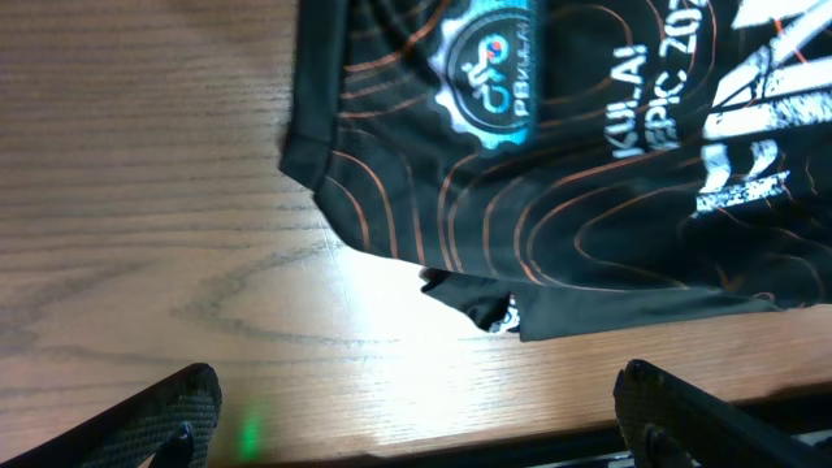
(1) To get the tool pointing straight at the black jersey, which way do I go and by how much?
Solution: Go 5.9 cm to the right and 2.9 cm up.
(2) how much further forward from the jaw tips to the black jersey
Solution: Roughly 10.3 cm ahead of the tips.
